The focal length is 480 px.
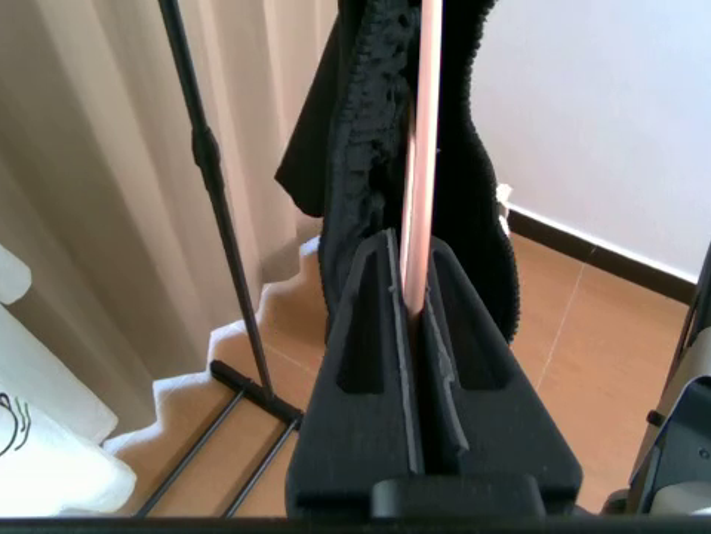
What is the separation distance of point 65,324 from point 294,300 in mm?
749

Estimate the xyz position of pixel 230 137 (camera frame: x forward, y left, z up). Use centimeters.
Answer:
(101.7, 25.8, 26.9)

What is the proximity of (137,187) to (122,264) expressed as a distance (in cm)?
16.6

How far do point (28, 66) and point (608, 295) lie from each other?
1508mm

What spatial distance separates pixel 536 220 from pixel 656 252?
1.189ft

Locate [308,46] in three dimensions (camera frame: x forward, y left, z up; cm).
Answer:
(106.2, 10.0, 48.0)

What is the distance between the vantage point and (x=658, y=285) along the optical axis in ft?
4.83

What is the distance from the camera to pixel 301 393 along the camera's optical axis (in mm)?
1277

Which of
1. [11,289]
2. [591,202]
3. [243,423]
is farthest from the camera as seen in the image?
[591,202]

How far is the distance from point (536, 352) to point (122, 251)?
106.7 centimetres

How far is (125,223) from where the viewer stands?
85.2 centimetres

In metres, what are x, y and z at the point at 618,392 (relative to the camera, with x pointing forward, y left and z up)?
(1.265, -0.699, -0.332)

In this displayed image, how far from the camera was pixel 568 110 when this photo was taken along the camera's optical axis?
1.31m

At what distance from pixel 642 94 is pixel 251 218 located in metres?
1.03

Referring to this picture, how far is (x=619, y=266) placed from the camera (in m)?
1.51

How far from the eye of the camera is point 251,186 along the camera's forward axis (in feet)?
3.87

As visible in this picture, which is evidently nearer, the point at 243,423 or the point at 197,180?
the point at 197,180

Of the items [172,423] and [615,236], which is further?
[615,236]

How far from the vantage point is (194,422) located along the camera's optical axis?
1.22m

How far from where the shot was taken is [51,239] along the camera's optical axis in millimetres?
805

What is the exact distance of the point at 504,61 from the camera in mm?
1329

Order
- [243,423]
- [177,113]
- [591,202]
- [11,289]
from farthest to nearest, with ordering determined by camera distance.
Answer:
[591,202]
[243,423]
[177,113]
[11,289]

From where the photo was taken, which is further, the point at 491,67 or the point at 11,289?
the point at 491,67
